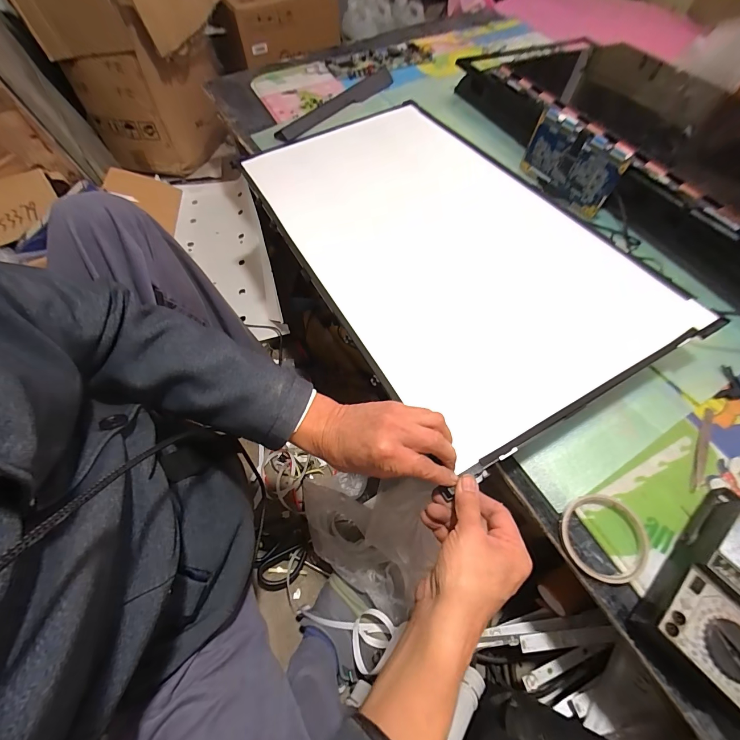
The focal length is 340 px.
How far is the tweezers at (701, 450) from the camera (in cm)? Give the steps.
Edge pixels: (707, 409), (696, 489)
Physical size across the view: about 10.0 cm
Apparent size = sqrt((707 - 696)^2 + (489 - 409)^2) = 81 px
Distance = focal length * physical size / apparent size = 340 * 10.0 / 81 = 42.0 cm
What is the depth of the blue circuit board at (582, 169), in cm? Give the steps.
Edge pixels: (532, 134), (615, 188)
Physical size across the view: about 18.0 cm
Apparent size = sqrt((615 - 532)^2 + (188 - 134)^2) = 99 px
Distance = focal length * physical size / apparent size = 340 * 18.0 / 99 = 61.8 cm
